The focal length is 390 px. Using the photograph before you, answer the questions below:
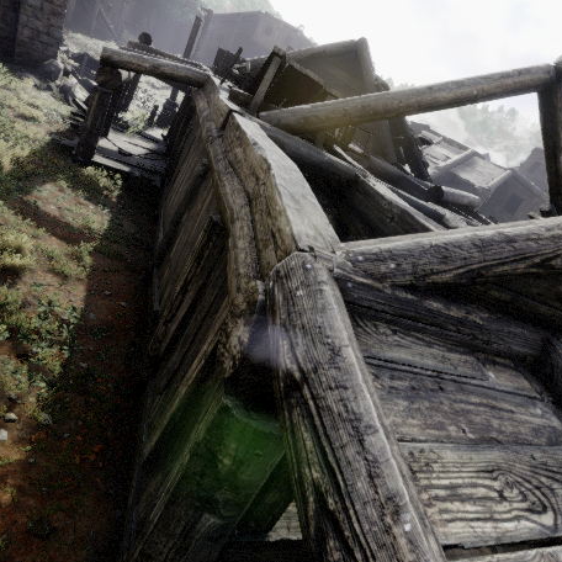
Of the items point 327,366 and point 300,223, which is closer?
point 327,366

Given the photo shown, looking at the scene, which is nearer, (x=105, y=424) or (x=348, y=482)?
(x=348, y=482)

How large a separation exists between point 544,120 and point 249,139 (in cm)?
626

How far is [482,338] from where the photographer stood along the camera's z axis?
2.67 metres

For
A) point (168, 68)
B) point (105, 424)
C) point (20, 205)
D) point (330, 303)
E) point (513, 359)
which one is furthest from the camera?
point (168, 68)

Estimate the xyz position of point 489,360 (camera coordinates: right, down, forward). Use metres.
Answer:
(1.46, 0.55, 2.72)

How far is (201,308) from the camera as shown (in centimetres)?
379

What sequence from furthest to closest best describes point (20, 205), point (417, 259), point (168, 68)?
1. point (168, 68)
2. point (20, 205)
3. point (417, 259)

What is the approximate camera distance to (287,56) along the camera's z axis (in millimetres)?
13820

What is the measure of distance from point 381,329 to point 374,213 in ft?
12.3

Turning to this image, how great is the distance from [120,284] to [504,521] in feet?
20.9

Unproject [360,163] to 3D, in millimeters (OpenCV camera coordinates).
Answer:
(2393, -3541, 11691)

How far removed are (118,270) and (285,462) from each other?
5.32m

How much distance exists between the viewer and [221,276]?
3619 millimetres

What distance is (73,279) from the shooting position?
6201 mm

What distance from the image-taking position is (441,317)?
8.23ft

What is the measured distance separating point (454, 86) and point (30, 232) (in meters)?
7.43

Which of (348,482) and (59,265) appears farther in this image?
(59,265)

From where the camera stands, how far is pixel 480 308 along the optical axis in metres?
2.74

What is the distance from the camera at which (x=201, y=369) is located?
3072 mm

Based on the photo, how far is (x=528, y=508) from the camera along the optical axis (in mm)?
1731

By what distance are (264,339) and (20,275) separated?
195 inches

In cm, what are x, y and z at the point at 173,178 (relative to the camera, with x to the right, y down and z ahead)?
(-261, -251, 962)
